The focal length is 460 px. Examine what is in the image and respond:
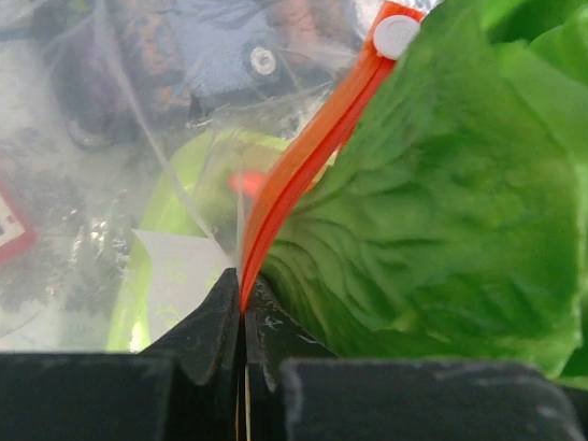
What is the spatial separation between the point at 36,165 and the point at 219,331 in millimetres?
304

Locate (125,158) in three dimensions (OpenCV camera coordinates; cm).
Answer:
(-13.8, -5.0, 36.4)

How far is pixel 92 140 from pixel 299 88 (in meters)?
0.191

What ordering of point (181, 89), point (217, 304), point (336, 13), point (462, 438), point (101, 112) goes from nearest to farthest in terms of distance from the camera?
point (462, 438) < point (217, 304) < point (101, 112) < point (181, 89) < point (336, 13)

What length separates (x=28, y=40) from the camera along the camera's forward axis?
1.086 feet

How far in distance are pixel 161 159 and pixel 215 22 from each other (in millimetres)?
129

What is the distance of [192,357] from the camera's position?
0.251 feet

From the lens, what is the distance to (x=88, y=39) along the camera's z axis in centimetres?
31.7

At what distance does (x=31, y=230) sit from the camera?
12.67 inches

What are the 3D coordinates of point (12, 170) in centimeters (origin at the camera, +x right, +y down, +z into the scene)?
(-20.6, -3.7, 31.8)

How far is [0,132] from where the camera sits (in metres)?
0.316

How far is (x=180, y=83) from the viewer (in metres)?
0.352

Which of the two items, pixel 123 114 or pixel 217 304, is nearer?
pixel 217 304

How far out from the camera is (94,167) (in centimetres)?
35.0

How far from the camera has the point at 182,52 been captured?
36.8cm

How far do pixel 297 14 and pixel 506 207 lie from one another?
14.90 inches

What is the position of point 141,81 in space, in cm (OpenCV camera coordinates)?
(-11.5, -10.5, 33.8)

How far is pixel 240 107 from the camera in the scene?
0.392 meters

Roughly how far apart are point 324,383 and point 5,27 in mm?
369

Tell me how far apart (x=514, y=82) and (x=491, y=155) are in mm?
13

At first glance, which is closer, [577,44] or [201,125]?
[577,44]

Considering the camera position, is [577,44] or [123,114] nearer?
[577,44]

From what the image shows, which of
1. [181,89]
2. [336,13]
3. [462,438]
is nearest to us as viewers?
[462,438]
